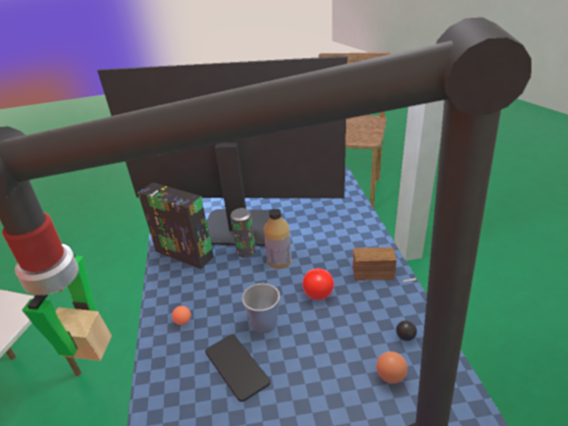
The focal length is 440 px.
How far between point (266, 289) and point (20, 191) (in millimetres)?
648

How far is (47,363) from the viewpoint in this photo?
1.988 meters

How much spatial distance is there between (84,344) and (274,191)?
75.9 cm

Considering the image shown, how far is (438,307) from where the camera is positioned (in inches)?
17.84

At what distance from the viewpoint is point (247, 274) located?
114.7cm

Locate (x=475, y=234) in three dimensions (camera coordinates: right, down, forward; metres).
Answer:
(0.165, 0.019, 0.397)

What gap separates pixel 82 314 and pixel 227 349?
450 mm

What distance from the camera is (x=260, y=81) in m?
1.052

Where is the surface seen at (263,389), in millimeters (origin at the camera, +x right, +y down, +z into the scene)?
(-42, 348, 867)

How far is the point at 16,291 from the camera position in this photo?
240.9 cm

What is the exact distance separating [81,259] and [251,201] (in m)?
0.913

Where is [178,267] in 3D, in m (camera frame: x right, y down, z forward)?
(-0.289, 0.148, 1.185)

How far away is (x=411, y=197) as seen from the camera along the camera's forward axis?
221.6cm

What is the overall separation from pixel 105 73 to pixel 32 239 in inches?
30.12

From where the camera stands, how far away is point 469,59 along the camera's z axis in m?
0.303

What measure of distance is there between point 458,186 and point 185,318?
0.772 metres

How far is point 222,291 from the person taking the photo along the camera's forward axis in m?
1.101

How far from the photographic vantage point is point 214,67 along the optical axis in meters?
1.043
